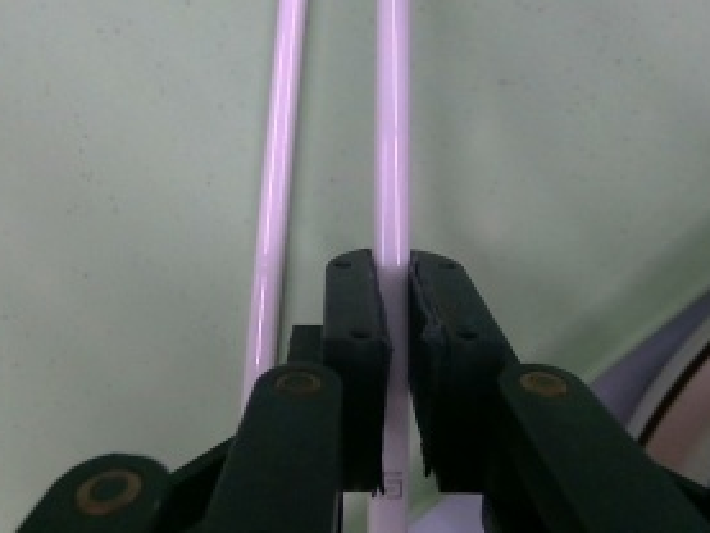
(1) what depth is point <572, 78> at
Answer in cm. Number only.
Solution: 12
(2) What is the direct line distance between point <185, 37> and point <267, 431> in cm? Number only.
Solution: 9
(3) Point <572, 152> is how far from the camera in cm? Number only.
Solution: 12
